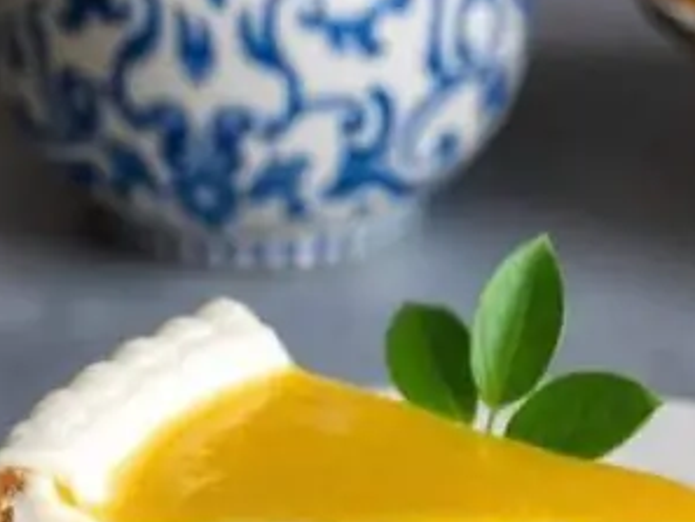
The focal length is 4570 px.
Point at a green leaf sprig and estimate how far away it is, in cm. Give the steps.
Position in the image: (513, 366)
Edges: (398, 312), (644, 424)
Size in the image = sqrt((644 - 398)^2 + (424 - 312)^2) = 270 px
Real size ≈ 4.2 cm
Depth = focal length * real size / size in the image = 4570 * 4.2 / 270 = 71.1 cm
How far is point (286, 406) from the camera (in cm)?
71.8
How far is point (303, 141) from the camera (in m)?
0.868
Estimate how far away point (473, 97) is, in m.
0.885
